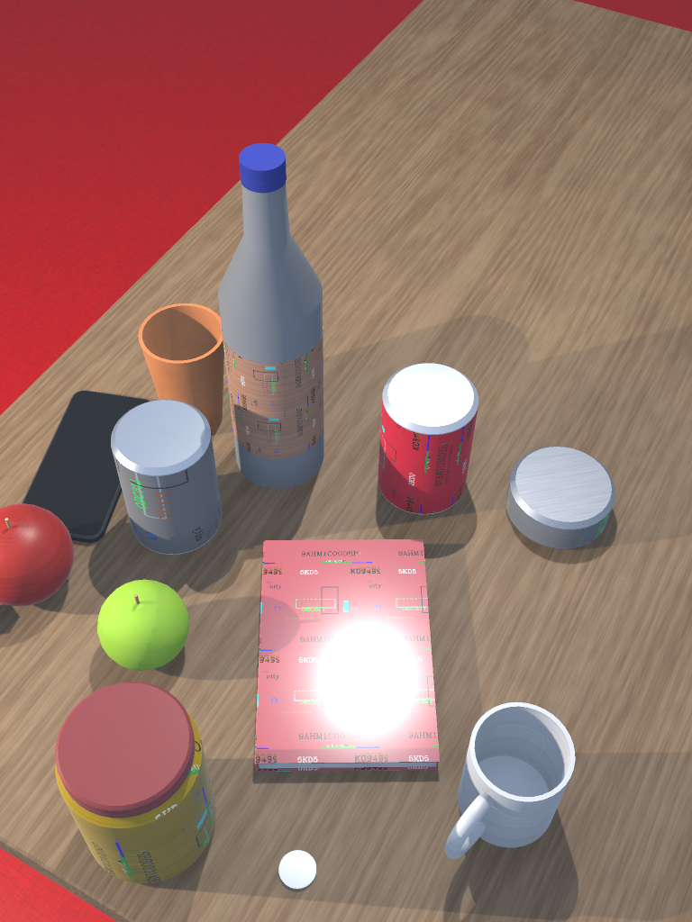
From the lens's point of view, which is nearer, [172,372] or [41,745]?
[41,745]

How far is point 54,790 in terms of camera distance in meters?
0.72

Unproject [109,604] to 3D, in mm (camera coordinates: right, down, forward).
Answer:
(-169, 102, 754)

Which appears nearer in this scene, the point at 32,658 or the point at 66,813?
the point at 66,813

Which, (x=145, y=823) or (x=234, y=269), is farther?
(x=234, y=269)

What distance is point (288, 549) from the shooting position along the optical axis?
32.81 inches

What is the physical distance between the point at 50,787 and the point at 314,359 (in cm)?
35.6

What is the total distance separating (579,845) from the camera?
70.4 centimetres

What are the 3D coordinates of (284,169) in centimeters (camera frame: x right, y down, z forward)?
(-4.0, -18.8, 68.1)

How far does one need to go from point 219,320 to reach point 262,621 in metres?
0.25

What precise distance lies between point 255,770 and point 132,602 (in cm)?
14.5

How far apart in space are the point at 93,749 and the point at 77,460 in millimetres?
340

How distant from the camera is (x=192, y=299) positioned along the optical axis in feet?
3.40

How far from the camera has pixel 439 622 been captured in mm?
810

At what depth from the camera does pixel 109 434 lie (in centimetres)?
91.5

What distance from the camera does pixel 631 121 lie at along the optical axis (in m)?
1.24

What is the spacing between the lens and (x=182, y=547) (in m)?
0.84
